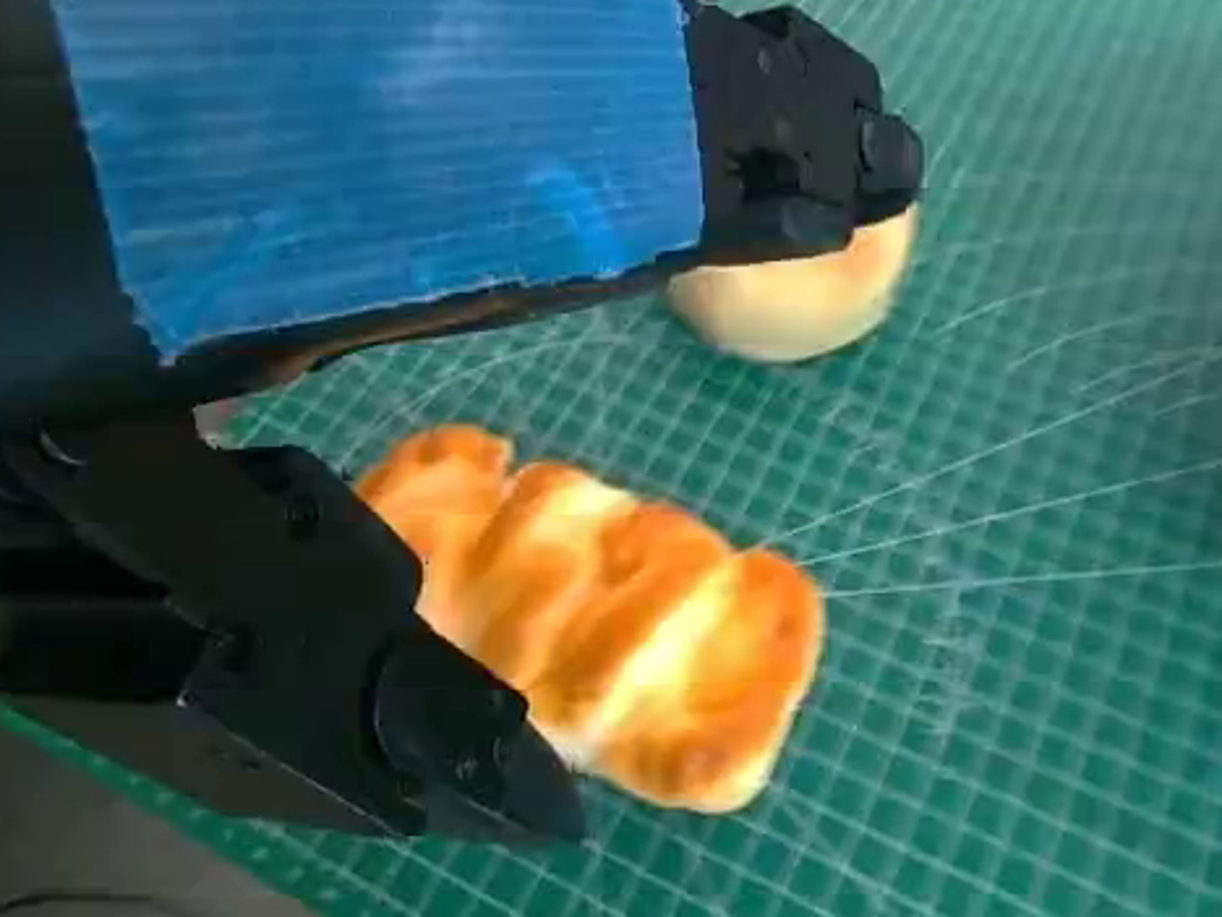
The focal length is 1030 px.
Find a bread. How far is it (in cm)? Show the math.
Location: (784, 309)
Edges: (694, 331), (905, 268)
Apparent span = √((905 − 694)² + (331 − 268)²) = 220 px
Real span ≈ 6.2 cm
Distance = focal length × real span ÷ apparent span = 1030 × 6.2 ÷ 220 = 29.0 cm
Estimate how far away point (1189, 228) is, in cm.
31.8
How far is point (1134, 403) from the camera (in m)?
0.28
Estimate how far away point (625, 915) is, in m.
0.22
